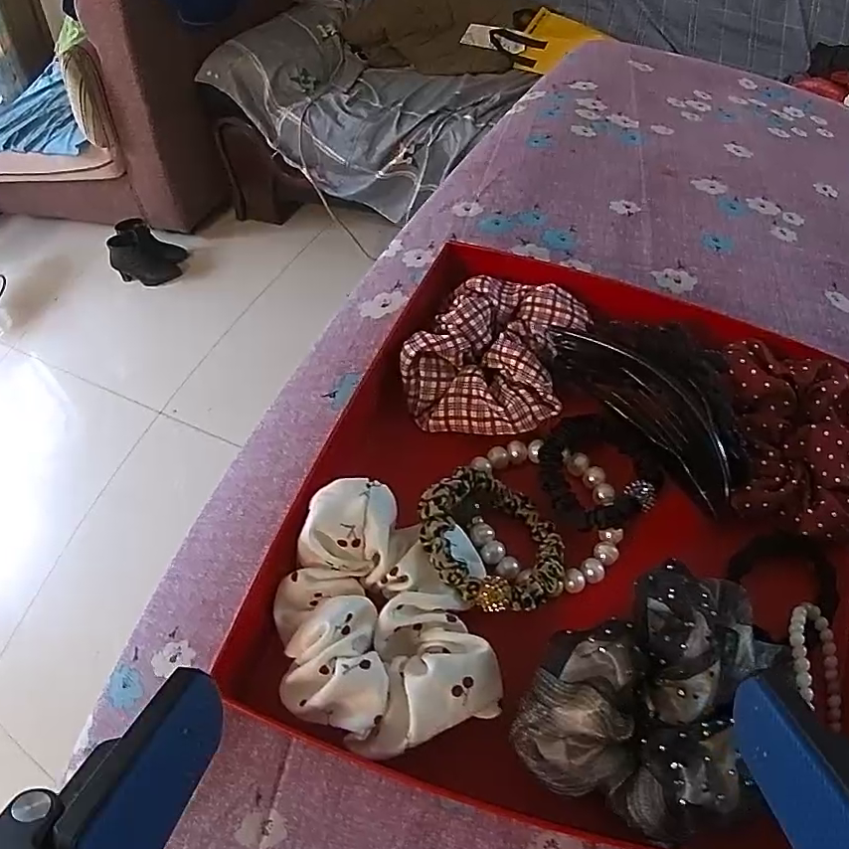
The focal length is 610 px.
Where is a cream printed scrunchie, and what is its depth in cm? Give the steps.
Position in the image: (398, 673)
Endpoints: (282, 681), (441, 581)
Span in pixels = √((441 − 282)² + (681 − 581)²) = 188 px
Real span ≈ 6.5 cm
Depth = focal length × real span ÷ span in pixels = 610 × 6.5 ÷ 188 = 21.1 cm
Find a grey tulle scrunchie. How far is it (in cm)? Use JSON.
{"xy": [624, 713], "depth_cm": 17.5}
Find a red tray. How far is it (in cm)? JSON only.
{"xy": [376, 439], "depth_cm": 25.9}
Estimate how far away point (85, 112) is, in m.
1.182
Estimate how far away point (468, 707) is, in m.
0.187
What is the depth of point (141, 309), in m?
1.474
